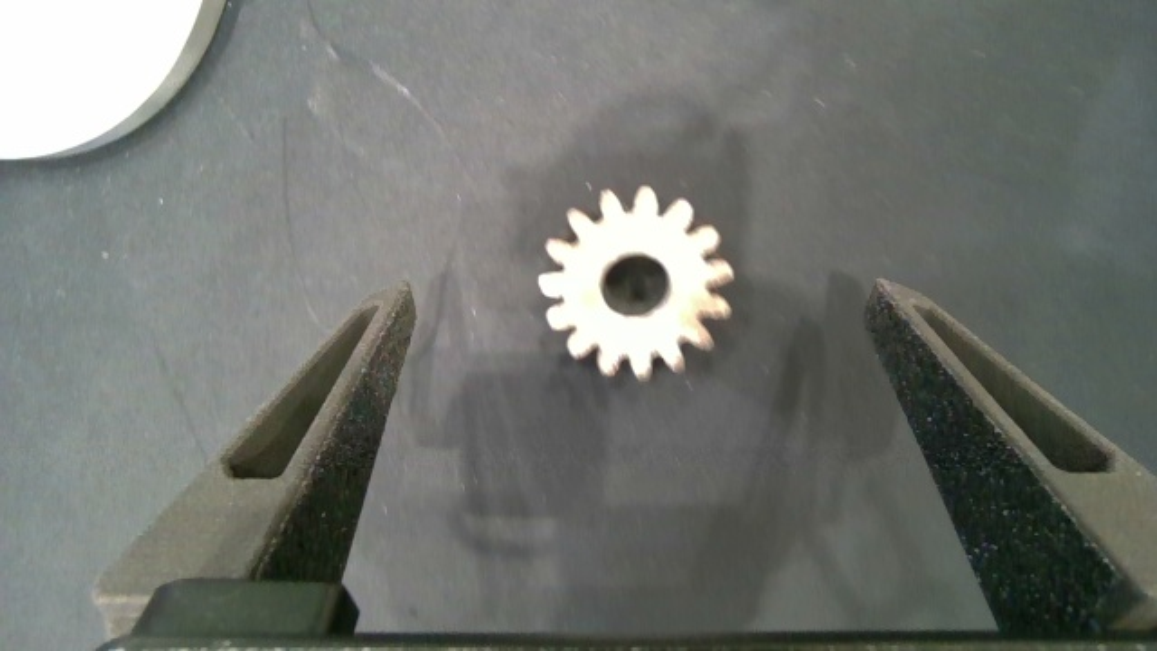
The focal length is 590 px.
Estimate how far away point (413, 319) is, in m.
0.126
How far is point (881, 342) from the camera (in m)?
0.120
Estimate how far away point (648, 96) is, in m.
0.146
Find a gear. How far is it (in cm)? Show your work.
Position in the image: (669, 295)
Edge pixels: (628, 359), (644, 186)
Apparent size = √((644 - 628)² + (359 - 186)²) = 174 px
True size ≈ 3.9 cm
Distance from the camera = focal length · true size / apparent size = 590 · 3.9 / 174 = 13.2 cm
